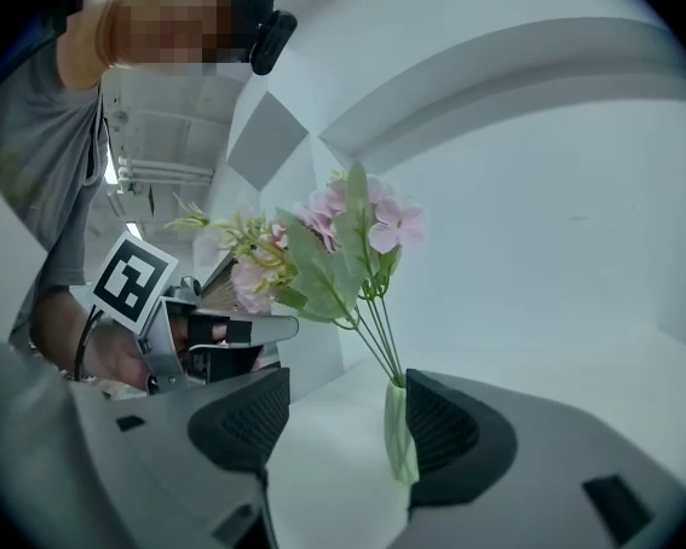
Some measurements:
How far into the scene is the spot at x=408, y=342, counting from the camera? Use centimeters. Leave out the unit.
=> 51.7
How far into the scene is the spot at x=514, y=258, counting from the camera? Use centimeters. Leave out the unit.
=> 31.5
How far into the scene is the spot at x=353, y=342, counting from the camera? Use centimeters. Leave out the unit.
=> 48.0
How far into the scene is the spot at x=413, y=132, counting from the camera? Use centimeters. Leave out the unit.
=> 45.4
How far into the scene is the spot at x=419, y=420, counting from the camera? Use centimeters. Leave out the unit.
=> 6.6
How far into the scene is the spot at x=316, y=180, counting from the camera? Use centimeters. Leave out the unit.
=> 49.5
